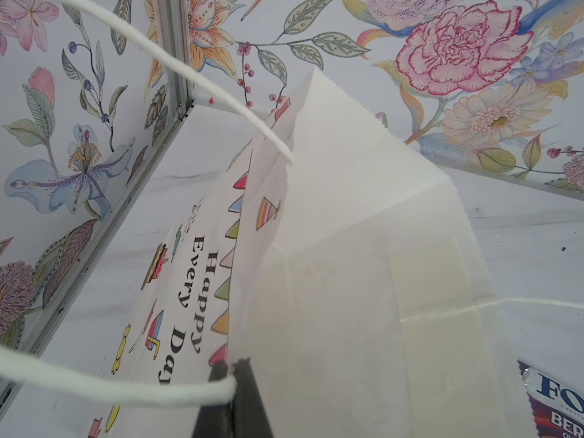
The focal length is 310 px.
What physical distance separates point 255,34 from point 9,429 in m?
0.586

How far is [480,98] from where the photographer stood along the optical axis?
0.556 m

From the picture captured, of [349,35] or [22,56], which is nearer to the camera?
[22,56]

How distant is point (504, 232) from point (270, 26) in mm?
467

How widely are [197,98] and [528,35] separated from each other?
1.733ft

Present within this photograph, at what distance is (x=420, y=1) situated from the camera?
1.517ft

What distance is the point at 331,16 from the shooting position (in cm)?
48.4

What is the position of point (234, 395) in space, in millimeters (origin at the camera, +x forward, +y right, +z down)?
(79, -15, 41)

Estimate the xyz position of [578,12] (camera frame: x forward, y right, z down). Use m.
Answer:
(0.461, 0.354, -0.246)

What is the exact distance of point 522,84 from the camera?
21.05 inches

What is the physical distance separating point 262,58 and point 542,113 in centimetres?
44.9

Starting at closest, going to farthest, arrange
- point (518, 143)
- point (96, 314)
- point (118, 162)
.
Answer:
point (96, 314)
point (118, 162)
point (518, 143)

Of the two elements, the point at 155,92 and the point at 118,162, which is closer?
the point at 118,162

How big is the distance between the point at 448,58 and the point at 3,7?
1.857 feet

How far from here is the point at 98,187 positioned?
42.7 cm

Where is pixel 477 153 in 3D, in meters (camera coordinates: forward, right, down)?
(0.625, 0.319, -0.112)

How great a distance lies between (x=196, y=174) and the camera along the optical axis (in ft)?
1.593

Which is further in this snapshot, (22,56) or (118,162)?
(118,162)

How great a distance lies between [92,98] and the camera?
36.5 cm

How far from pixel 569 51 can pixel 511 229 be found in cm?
23.8

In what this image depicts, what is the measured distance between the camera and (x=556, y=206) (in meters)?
0.588

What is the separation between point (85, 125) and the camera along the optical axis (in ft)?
1.204

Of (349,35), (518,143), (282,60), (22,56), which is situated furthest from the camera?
(518,143)
